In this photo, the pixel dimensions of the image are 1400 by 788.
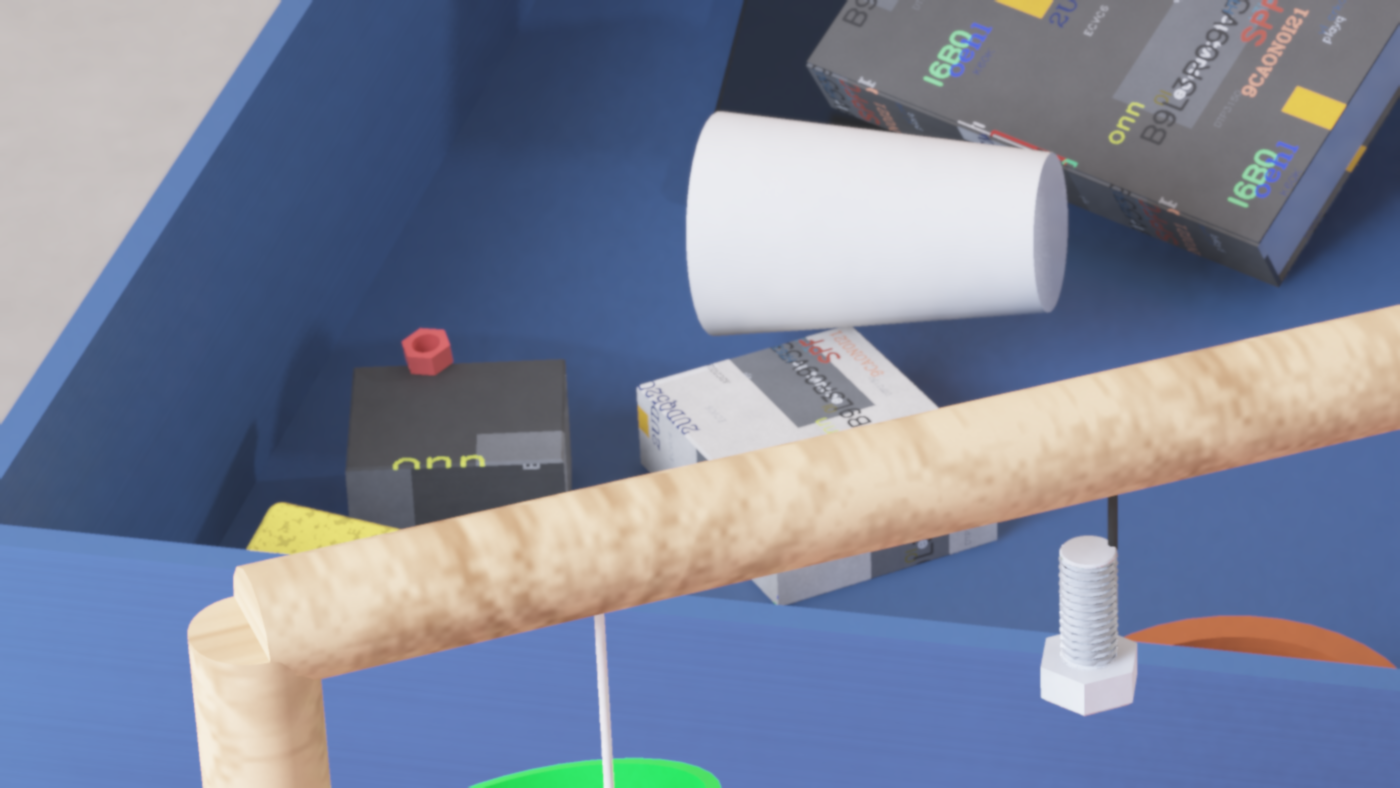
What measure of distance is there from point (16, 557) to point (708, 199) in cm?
30.2

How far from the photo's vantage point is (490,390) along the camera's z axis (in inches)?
66.66

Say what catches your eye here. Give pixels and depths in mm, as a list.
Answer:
- bolt (1088,634): 1182 mm
- nut (427,351): 1710 mm

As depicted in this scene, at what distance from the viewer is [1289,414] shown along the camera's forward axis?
116.4 cm

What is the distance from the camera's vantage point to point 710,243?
1.71 m

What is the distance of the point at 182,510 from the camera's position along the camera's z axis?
1660 millimetres

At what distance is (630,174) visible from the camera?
187.8cm

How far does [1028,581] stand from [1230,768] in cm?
24.3

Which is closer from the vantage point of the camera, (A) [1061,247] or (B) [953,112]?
(A) [1061,247]

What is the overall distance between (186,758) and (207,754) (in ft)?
1.26

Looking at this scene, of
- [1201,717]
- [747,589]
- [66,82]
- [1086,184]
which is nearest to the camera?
[1201,717]

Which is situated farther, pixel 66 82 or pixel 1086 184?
pixel 66 82

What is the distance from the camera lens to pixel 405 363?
5.844 feet

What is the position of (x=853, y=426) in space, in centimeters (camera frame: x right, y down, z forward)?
(4.5, 0.9, 168.6)

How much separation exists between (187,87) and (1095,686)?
2.67 m

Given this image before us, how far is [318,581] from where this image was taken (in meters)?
1.11

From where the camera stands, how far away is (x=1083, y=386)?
1158mm

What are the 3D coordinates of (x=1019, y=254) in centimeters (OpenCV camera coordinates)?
(9.3, -4.1, 169.2)
